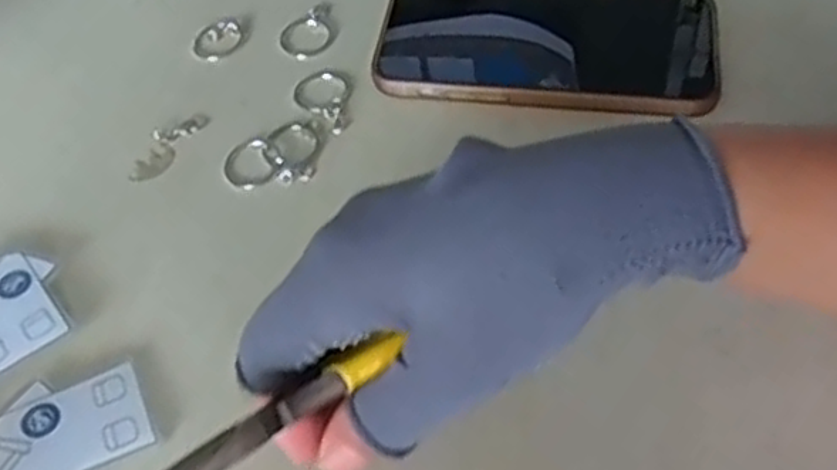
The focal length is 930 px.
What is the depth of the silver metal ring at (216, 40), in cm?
44.0
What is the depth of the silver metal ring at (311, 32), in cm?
44.2
